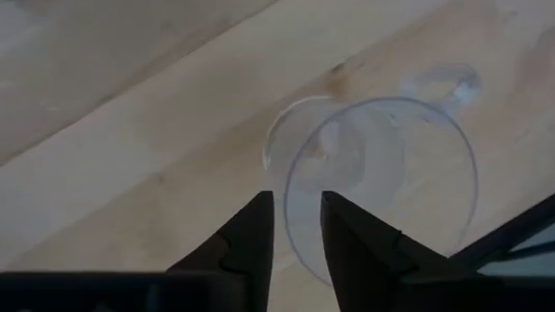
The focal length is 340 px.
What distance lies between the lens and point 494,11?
21.7 centimetres

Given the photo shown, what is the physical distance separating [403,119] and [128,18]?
0.583 feet

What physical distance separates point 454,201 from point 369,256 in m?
0.210

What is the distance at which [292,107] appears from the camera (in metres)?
0.207

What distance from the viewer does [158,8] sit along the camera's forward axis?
179 mm

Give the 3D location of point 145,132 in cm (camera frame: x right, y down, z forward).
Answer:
(-7.8, -1.4, 19.4)

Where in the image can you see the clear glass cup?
(379,194)

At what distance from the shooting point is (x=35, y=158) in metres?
0.186

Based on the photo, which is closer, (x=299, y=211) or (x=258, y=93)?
(x=258, y=93)

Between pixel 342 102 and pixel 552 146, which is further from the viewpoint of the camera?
pixel 552 146

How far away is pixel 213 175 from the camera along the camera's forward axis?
0.208m

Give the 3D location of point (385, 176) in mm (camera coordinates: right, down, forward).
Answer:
(74, 14, 232)

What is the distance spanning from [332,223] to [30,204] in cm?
19.0

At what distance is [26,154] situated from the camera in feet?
0.606

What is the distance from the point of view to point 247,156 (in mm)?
210

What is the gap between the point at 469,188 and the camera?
0.248 metres

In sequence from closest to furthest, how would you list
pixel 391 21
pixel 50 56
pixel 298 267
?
1. pixel 50 56
2. pixel 391 21
3. pixel 298 267

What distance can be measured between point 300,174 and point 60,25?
6.34 inches
